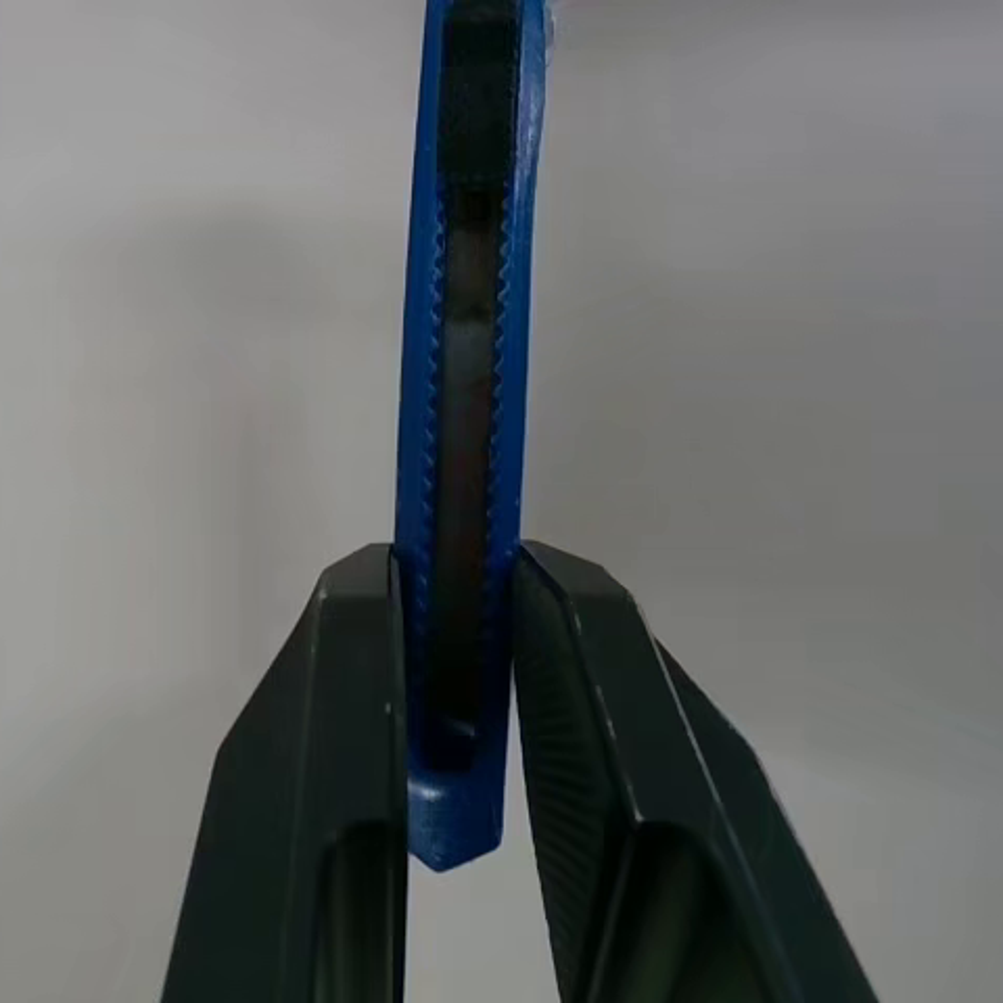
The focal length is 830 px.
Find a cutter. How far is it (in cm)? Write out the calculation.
Pixel: (467, 333)
Edge pixels: (401, 430), (524, 437)
Apparent size = sqrt((524 - 401)^2 + (437 - 430)^2) = 123 px
Physical size: about 1.4 cm
Depth = focal length * physical size / apparent size = 830 * 1.4 / 123 = 9.4 cm
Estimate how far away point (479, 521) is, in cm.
8.9
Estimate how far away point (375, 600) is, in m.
0.077
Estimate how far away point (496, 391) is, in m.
0.091
